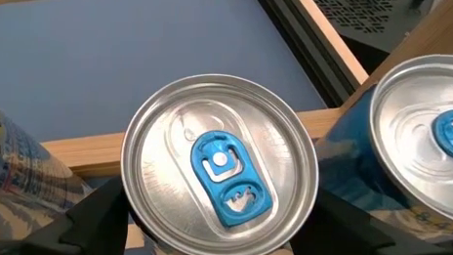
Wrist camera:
How far apart are the fingertips and the silver-topped can at (401, 150) (centimeters)?
=> 5.7 cm.
How far apart are the fingertips and the canned beverage at (219, 168) (centimeters)?
=> 2.9 cm.
